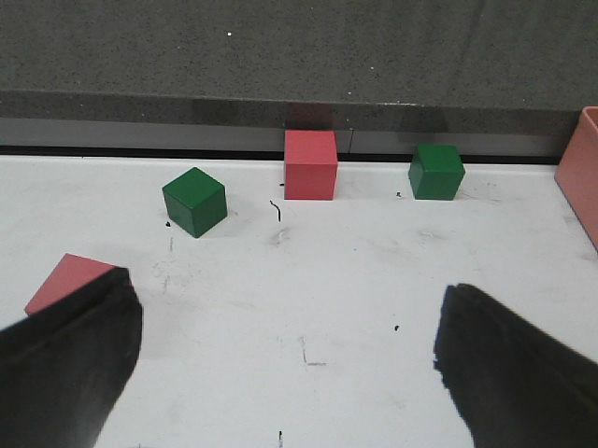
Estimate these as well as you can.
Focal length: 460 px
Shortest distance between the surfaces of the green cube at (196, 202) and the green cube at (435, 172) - 8.8 inches
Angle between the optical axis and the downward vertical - 40°
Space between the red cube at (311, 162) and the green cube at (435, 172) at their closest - 3.8 inches
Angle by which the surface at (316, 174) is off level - 89°
